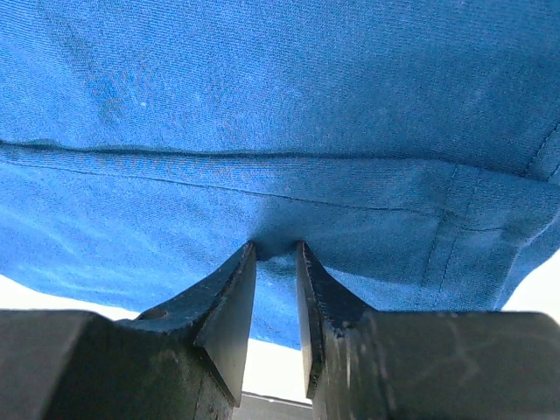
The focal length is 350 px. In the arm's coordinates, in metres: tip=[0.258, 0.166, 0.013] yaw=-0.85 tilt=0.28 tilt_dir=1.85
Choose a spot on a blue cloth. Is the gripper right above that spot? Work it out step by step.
Blue cloth: pixel (383, 133)
Going straight down, the gripper lands at: (274, 250)
Error right in the picture ≈ 0.036 m
Error up in the picture ≈ 0.060 m
Picture right, in the arm's axes = (cos(yaw), sin(yaw)) = (cos(-0.85), sin(-0.85)) = (0.660, -0.751)
Picture up, in the arm's axes = (-sin(yaw), cos(yaw)) = (0.751, 0.660)
Move = error right × picture right + error up × picture up = 0.036 × (0.660, -0.751) + 0.060 × (0.751, 0.660) = (0.069, 0.013) m
Goal = tip + move = (0.258, 0.166) + (0.069, 0.013) = (0.327, 0.179) m
Distance to move = √(0.069² + 0.013²) = 0.070 m
Lined up (within 0.02 m)? 0.070 ≥ 0.02, so no
